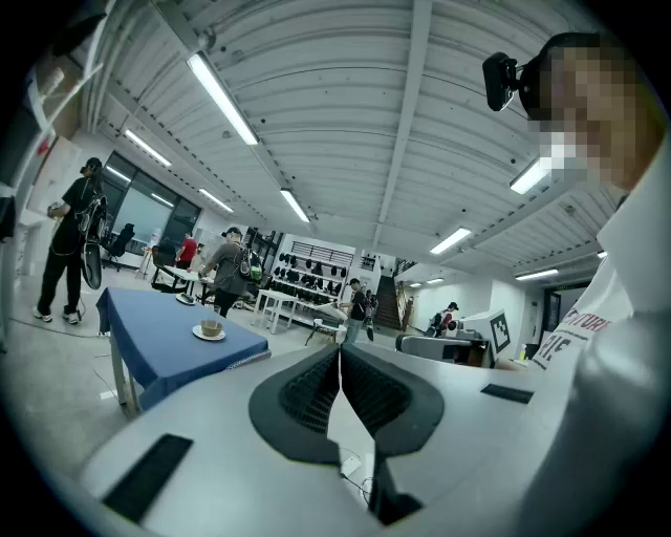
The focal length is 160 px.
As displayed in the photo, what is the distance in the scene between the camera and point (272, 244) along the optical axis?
4.90 m

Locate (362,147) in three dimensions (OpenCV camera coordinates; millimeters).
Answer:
(312, -1473, 1680)

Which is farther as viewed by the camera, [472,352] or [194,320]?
[194,320]

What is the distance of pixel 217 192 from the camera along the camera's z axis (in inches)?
133.85

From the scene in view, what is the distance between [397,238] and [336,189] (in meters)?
2.15

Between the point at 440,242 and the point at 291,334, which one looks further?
the point at 291,334

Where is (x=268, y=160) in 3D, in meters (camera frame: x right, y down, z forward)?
(-1.069, -1.653, 2.106)

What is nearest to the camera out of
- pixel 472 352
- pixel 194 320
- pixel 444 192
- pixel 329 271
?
pixel 472 352

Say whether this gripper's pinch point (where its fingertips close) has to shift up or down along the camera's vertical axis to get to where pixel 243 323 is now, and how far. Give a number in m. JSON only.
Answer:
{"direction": "down", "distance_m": 1.106}

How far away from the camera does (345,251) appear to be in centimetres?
461.9

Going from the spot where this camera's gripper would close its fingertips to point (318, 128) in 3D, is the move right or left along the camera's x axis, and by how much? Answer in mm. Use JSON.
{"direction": "left", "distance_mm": 233}

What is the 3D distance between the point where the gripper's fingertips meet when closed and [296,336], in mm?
3457

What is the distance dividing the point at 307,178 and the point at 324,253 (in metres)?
2.35

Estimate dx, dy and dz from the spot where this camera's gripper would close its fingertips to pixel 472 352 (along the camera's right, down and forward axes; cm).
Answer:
(17.2, 6.3, 4.6)

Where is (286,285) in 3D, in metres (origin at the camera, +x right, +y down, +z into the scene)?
(-1.358, 0.536, 4.142)

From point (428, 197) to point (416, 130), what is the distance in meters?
1.17

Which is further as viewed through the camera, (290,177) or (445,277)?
(445,277)

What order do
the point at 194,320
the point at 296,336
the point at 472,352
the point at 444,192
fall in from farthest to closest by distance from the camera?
the point at 296,336 → the point at 444,192 → the point at 194,320 → the point at 472,352

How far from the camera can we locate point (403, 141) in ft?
4.23

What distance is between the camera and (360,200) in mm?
2882

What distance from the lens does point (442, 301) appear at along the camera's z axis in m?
4.31

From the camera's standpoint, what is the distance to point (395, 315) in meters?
4.33

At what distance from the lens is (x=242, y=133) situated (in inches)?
51.67

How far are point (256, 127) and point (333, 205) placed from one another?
2.07 m

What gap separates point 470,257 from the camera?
3.48 metres

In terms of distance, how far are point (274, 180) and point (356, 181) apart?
1412 mm

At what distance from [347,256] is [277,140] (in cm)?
332.3
